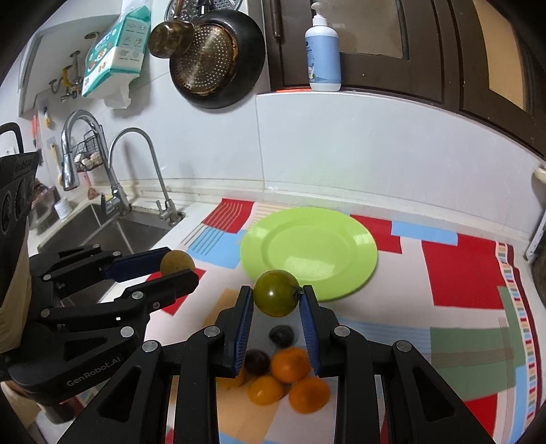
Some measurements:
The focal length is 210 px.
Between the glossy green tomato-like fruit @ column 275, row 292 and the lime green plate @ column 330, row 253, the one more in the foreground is the glossy green tomato-like fruit.
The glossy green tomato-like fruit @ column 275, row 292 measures 26 mm across.
